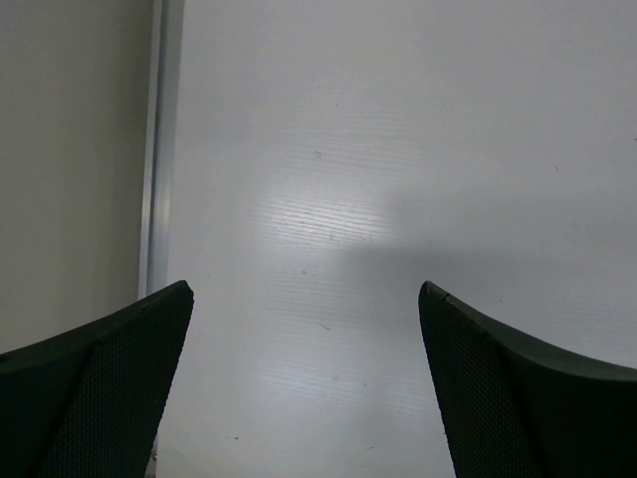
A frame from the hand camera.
<question>What distance separates the point at (207,197) from the camera?</question>
<answer>Roughly 40.5 cm</answer>
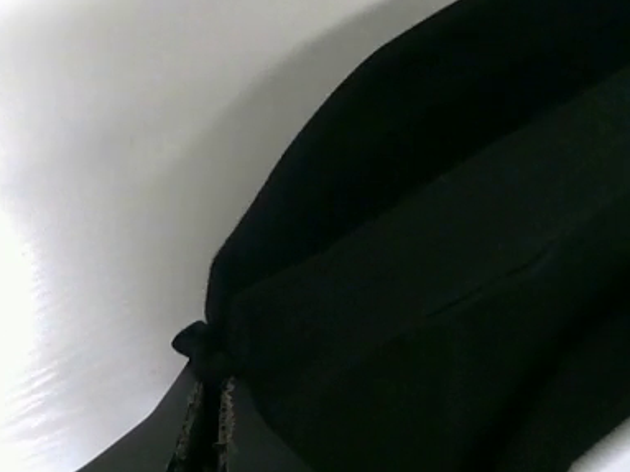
<question>What distance separates the point at (268,152) from the camera?</question>
<answer>Roughly 28.7 cm</answer>
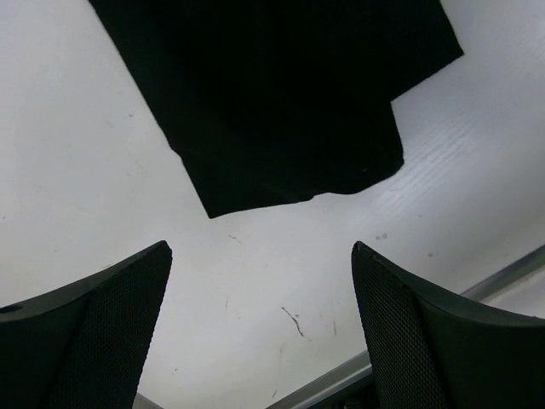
<question>What distance separates the point at (248,350) from the camera?</question>
<answer>Roughly 35.4 cm</answer>
